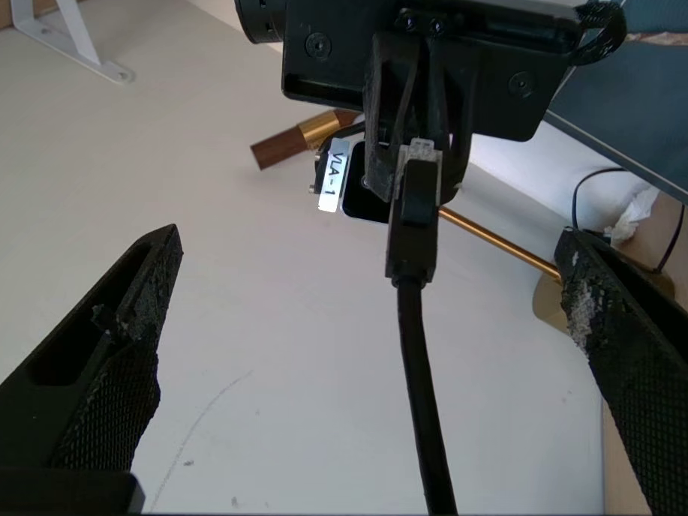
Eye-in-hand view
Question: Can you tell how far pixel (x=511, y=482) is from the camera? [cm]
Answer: 46.0

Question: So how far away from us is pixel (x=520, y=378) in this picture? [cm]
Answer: 54.7

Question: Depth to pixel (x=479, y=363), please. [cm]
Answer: 54.1

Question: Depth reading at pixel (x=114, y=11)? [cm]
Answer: 71.5

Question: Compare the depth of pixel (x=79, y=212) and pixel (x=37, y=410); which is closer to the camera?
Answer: pixel (x=37, y=410)

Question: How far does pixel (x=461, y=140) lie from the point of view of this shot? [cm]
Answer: 15.7

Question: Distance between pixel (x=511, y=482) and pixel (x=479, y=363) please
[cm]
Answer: 12.5

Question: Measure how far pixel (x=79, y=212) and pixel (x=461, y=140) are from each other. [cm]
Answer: 44.2

